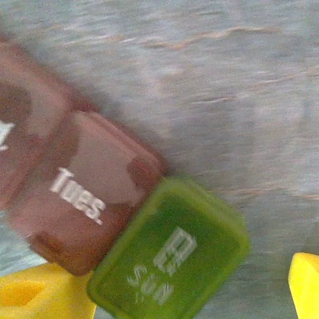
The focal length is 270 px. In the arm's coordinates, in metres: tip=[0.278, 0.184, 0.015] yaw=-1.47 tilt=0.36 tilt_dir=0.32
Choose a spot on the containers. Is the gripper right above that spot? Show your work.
Containers: pixel (84, 187)
Spot straight below the gripper: (196, 266)
Offset right in the image ≈ -0.027 m
Offset up in the image ≈ 0.032 m
Image right, in the arm's axes = (cos(yaw), sin(yaw)) = (cos(-1.47), sin(-1.47)) = (0.101, -0.995)
Image up, in the arm's axes = (-sin(yaw), cos(yaw)) = (0.995, 0.101)
Move = offset right · image right + offset up · image up = -0.027 · (0.101, -0.995) + 0.032 · (0.995, 0.101) = (0.029, 0.030) m
Target = tip + move = (0.278, 0.184) + (0.029, 0.030) = (0.307, 0.214) m
Length of the move = √(0.029² + 0.030²) = 0.042 m
Lined up (within 0.02 m)? 0.042 ≥ 0.02, so no
